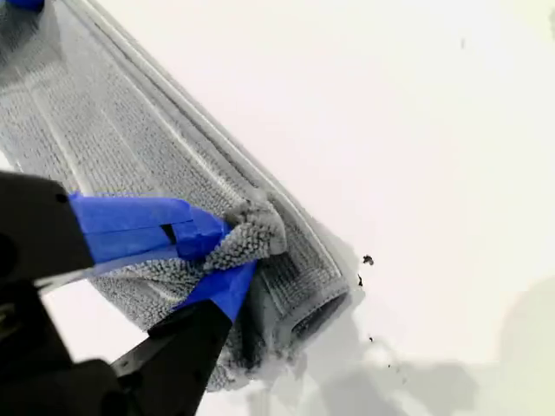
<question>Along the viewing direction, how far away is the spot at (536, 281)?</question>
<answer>approx. 11.3 centimetres</answer>
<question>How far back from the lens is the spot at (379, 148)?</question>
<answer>approx. 13.2 centimetres</answer>
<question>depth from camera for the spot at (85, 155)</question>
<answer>approx. 17.7 centimetres</answer>
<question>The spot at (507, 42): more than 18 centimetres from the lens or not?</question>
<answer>no</answer>
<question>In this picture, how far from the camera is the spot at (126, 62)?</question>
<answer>approx. 17.9 centimetres</answer>
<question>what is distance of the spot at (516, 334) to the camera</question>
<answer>approx. 11.7 centimetres</answer>
